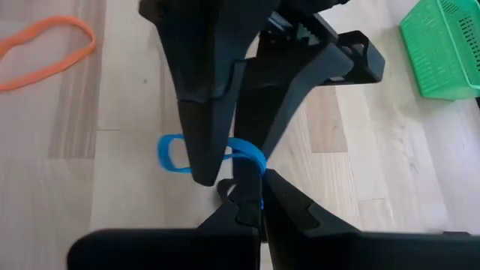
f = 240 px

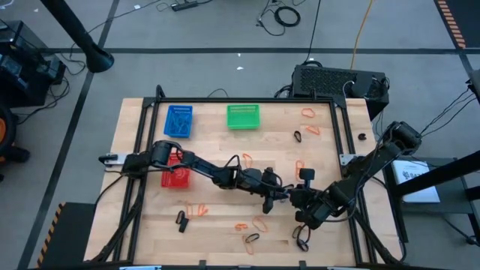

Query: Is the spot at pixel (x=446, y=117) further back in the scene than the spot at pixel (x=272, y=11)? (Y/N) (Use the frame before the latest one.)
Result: Y
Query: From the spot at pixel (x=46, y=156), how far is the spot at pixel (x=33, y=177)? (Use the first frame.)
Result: 1.4 cm
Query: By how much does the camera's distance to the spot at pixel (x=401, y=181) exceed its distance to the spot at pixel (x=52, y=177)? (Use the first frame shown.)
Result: 12.1 cm
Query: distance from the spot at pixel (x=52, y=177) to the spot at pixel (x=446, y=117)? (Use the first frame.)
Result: 46.5 cm
